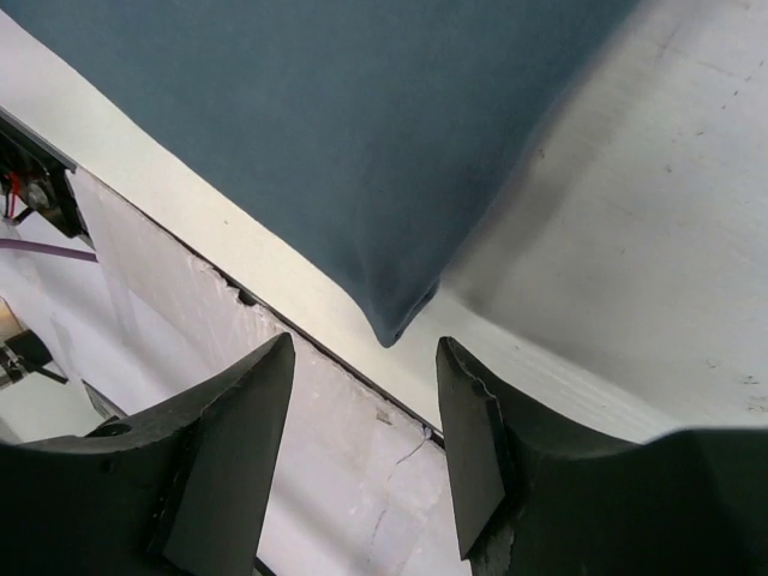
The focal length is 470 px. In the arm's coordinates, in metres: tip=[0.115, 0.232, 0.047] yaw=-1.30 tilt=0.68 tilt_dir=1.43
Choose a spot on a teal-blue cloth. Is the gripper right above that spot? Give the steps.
Teal-blue cloth: at (366, 126)
Where the gripper would land: (391, 324)
Error right in the image ~ -0.015 m
Error up in the image ~ 0.061 m
Image right, in the arm's axes = (cos(yaw), sin(yaw)) = (cos(-1.30), sin(-1.30)) = (0.267, -0.964)
Image up, in the arm's axes = (-sin(yaw), cos(yaw)) = (0.964, 0.267)
Move = error right * image right + error up * image up = -0.015 * (0.267, -0.964) + 0.061 * (0.964, 0.267) = (0.055, 0.031) m
Target = tip + move = (0.115, 0.232) + (0.055, 0.031) = (0.170, 0.263) m
Distance to move = sqrt(0.055**2 + 0.031**2) = 0.063 m
Lined up (within 0.02 m)? 0.063 >= 0.02, so no
